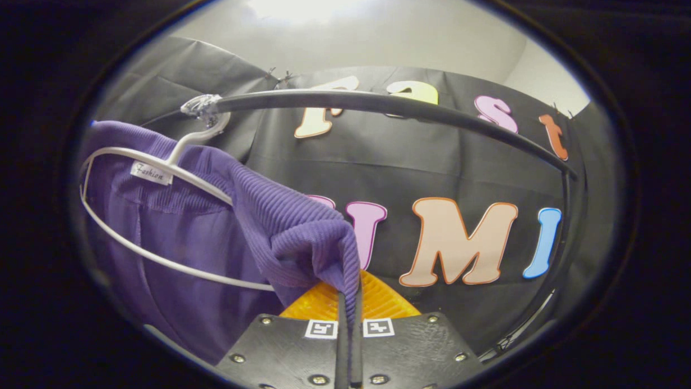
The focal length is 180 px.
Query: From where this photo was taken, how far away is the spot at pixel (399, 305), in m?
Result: Approx. 0.080 metres
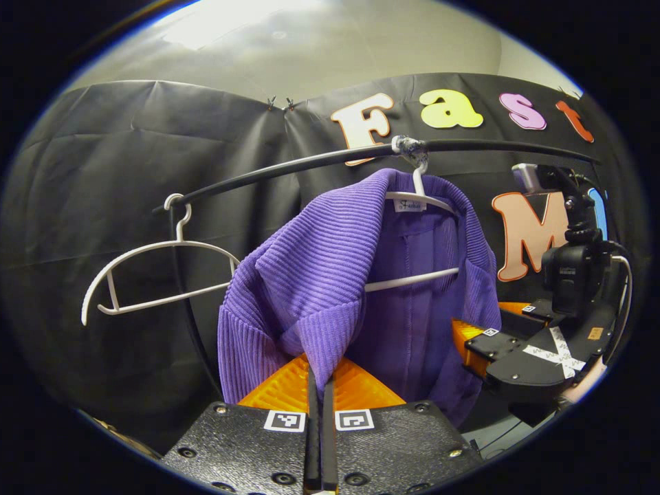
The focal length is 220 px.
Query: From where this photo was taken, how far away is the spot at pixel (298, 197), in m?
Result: Approx. 0.839 metres
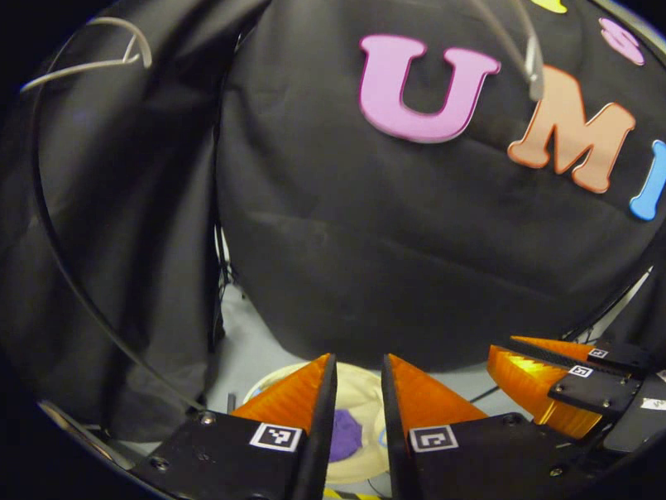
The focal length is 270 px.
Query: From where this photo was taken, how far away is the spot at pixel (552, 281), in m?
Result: Approx. 0.540 metres
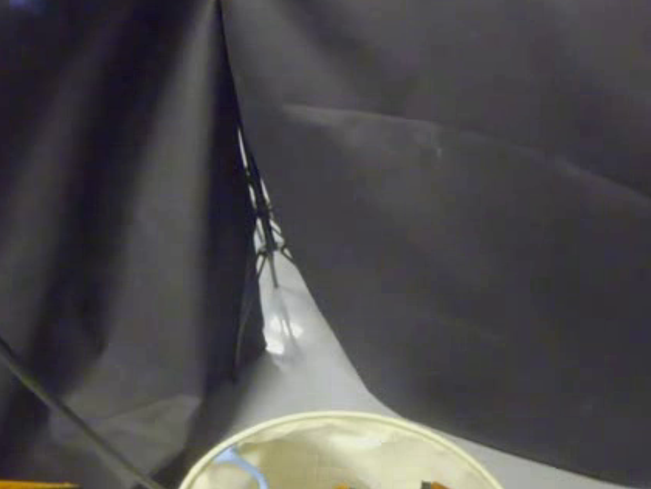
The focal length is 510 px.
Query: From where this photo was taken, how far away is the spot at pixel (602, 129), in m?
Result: Approx. 0.442 metres
